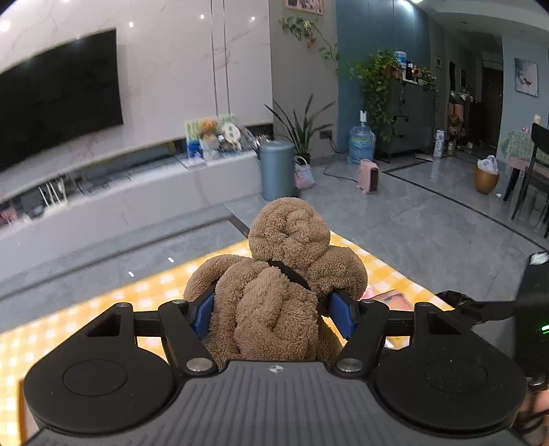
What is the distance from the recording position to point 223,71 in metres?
1.603

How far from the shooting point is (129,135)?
4.772 ft

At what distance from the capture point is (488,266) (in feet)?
3.426

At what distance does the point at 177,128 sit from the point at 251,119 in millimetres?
595

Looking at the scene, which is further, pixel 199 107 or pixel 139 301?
pixel 199 107

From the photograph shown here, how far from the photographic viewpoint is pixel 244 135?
6.156 feet

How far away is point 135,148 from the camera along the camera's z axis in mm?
1516

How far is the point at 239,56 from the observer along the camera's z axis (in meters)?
1.601

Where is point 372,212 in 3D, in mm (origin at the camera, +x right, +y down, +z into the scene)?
(637, -111, 1611)

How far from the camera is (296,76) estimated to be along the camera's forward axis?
6.353 ft

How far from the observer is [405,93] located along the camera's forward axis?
2.294 m

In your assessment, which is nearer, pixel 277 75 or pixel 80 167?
pixel 80 167

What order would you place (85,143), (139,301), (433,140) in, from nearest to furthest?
1. (139,301)
2. (85,143)
3. (433,140)

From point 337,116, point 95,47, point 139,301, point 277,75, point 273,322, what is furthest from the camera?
point 337,116

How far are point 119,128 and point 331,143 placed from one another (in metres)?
1.940

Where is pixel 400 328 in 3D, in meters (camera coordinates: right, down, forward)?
(0.049, 0.040, 0.088)

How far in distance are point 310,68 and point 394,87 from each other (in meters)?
0.968

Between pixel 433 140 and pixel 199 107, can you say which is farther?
pixel 433 140

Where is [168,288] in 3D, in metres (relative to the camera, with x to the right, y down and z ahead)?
(-0.224, 0.124, 0.492)

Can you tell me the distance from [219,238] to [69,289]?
941mm

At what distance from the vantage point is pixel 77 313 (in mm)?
409

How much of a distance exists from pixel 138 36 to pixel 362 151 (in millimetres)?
2241

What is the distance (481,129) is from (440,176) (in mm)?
3687
